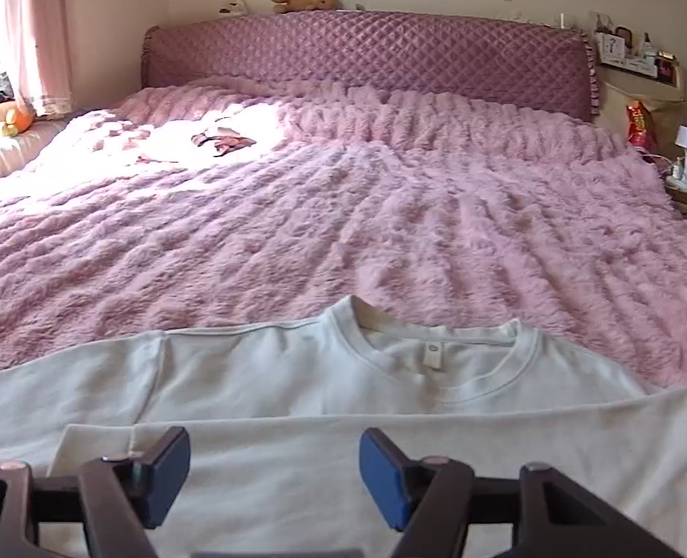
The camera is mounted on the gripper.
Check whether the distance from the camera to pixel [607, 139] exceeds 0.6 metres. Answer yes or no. yes
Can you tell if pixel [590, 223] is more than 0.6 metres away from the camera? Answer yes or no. yes
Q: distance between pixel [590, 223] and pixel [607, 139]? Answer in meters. 0.782
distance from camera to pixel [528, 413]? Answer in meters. 0.319
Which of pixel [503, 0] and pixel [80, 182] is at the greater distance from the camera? pixel [503, 0]
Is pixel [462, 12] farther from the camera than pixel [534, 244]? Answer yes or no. yes
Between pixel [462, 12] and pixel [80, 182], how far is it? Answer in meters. 1.769
